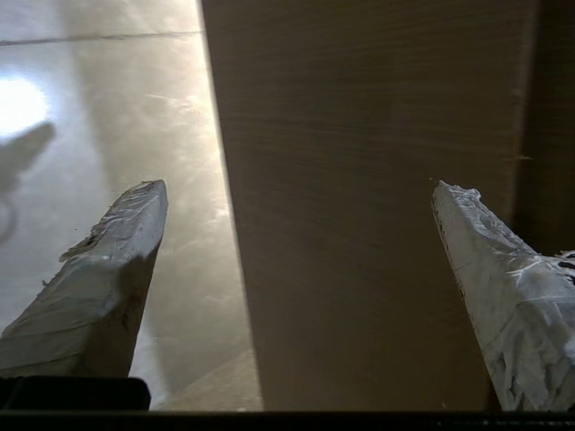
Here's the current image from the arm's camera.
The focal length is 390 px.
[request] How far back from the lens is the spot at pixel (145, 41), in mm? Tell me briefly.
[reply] The spot at pixel (145, 41) appears at a camera distance of 473 mm.
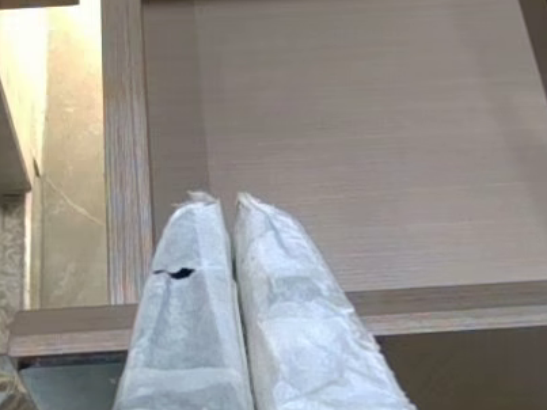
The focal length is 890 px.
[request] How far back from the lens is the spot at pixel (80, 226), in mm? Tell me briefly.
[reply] The spot at pixel (80, 226) appears at a camera distance of 691 mm.
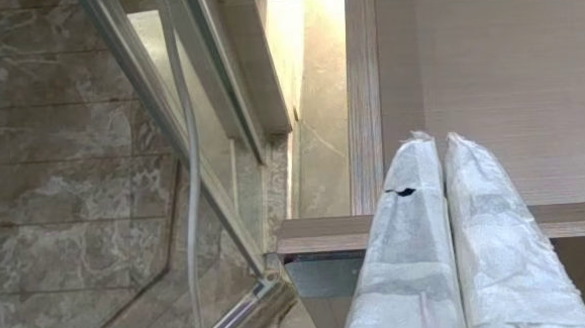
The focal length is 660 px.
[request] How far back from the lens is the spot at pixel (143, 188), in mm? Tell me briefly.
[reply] The spot at pixel (143, 188) appears at a camera distance of 678 mm.
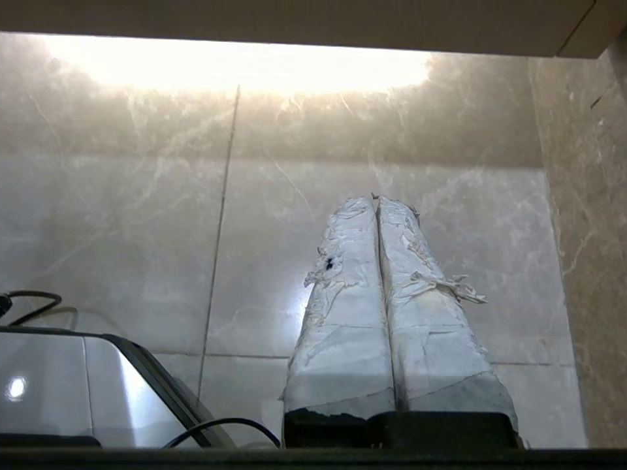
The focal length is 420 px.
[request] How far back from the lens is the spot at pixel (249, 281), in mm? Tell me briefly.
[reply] The spot at pixel (249, 281) appears at a camera distance of 646 mm.
